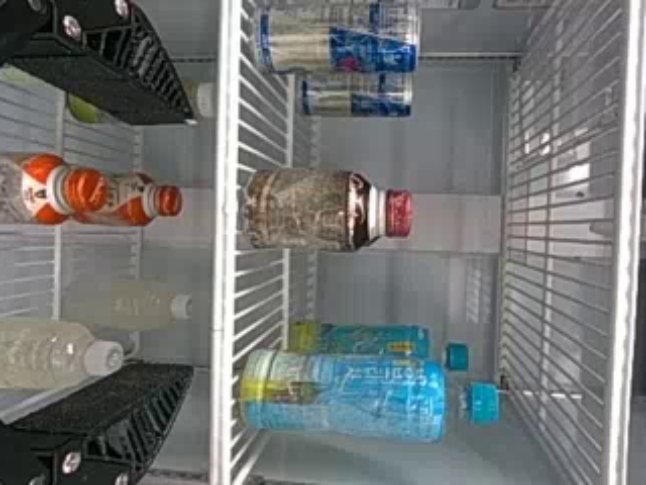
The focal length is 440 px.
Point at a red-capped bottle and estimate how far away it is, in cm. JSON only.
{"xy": [313, 209], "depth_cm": 32.8}
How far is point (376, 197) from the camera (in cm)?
33.9
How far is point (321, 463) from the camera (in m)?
0.42
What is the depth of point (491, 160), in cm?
63.7
